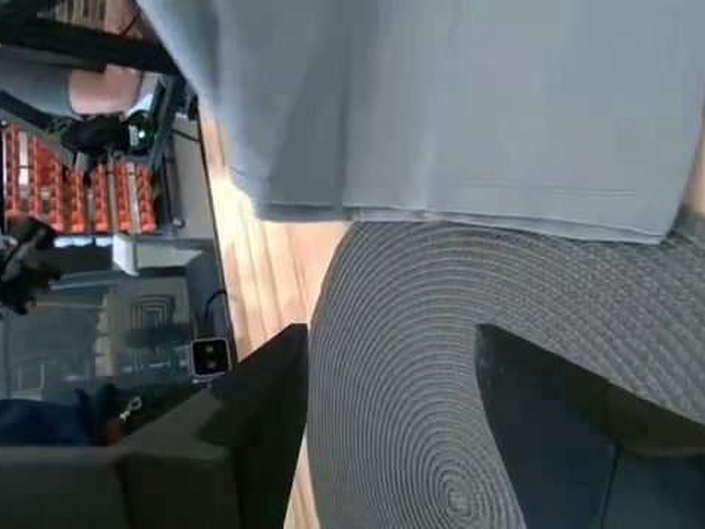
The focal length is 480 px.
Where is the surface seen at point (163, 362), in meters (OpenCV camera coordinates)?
(-0.681, 0.352, 1.704)

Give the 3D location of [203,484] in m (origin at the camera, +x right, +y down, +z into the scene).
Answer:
(-0.015, 0.022, 0.047)

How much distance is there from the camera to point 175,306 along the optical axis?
5.671 ft

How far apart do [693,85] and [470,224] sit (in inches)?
4.44

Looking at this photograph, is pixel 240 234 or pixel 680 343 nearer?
pixel 680 343

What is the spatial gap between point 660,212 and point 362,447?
0.816 ft

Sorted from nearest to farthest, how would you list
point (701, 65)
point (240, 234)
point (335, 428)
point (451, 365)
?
point (701, 65)
point (451, 365)
point (335, 428)
point (240, 234)

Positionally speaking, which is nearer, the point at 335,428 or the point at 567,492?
the point at 567,492

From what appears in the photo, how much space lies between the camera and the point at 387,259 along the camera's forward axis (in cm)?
31.6

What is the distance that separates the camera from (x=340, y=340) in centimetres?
36.5

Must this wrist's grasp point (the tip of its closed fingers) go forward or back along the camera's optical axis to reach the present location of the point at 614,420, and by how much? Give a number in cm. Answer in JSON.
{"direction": "back", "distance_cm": 4.5}

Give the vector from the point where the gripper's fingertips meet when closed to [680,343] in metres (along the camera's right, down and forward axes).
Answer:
(0.110, 0.010, 0.064)

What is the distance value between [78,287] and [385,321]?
1.520 metres

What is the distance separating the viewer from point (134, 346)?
166.0 centimetres

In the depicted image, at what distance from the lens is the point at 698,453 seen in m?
0.052

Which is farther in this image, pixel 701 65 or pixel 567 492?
pixel 701 65

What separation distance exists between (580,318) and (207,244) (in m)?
1.488

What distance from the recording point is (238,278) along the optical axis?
55.3cm

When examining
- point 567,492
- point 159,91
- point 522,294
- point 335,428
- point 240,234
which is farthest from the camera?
point 159,91

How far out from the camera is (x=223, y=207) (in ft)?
1.942

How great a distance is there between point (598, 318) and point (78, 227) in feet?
12.764

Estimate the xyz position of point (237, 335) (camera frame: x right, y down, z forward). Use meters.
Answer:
(-0.136, 0.084, 0.561)

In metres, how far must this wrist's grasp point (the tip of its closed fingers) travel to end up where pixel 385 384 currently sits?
0.219

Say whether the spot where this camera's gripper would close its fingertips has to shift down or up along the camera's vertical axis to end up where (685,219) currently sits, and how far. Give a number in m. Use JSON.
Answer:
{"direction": "up", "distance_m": 0.035}

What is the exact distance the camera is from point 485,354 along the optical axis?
9.9 centimetres

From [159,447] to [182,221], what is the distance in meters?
3.825

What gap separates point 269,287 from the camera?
0.481 meters
